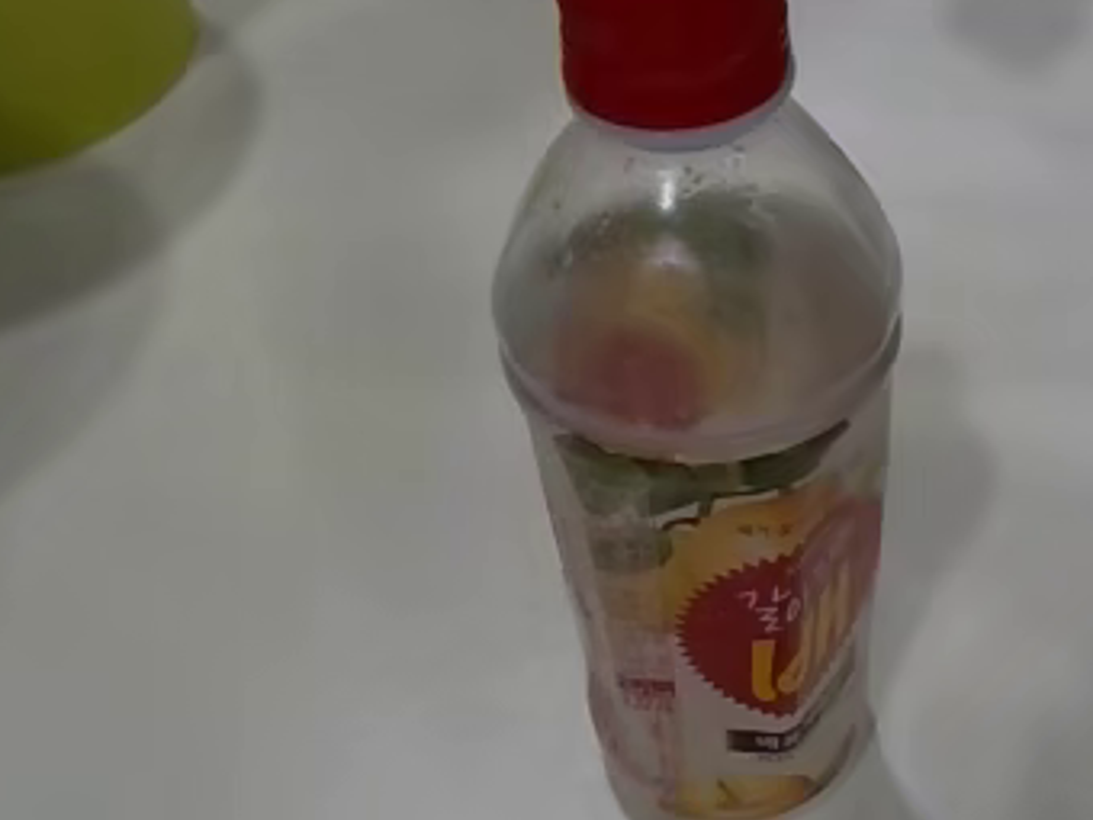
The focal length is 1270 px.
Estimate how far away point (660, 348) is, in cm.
18.8
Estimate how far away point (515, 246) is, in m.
0.198
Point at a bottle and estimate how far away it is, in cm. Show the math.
Location: (699, 329)
Edge pixels: (499, 339), (898, 339)
Size in pixels = 898 − 499 = 399 px
Actual size ≈ 6.4 cm
Distance = focal length × actual size / size in pixels = 1270 × 6.4 / 399 = 20.4 cm
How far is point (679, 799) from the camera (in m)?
0.296
